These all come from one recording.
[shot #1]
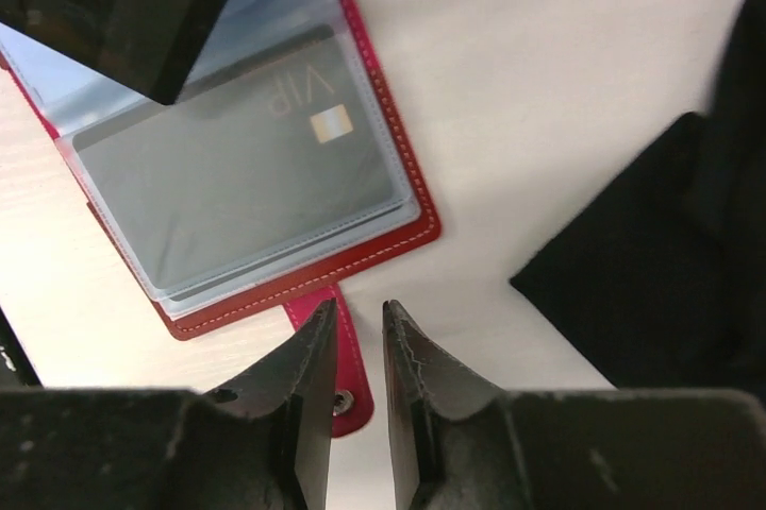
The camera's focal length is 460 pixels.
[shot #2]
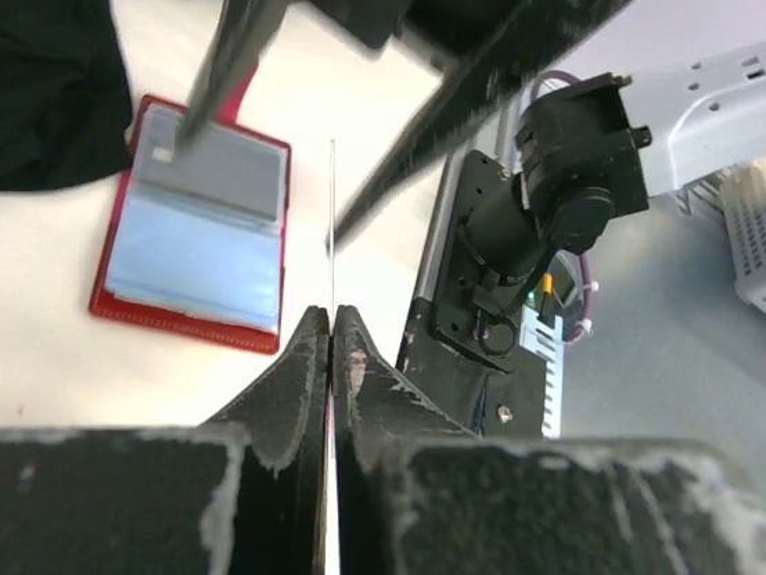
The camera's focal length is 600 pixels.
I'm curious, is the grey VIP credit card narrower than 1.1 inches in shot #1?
No

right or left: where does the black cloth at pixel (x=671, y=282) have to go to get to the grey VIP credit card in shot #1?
Left

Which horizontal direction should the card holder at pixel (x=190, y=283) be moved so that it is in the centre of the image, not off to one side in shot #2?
Right

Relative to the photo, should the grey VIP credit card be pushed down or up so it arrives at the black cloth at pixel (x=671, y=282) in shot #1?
Down

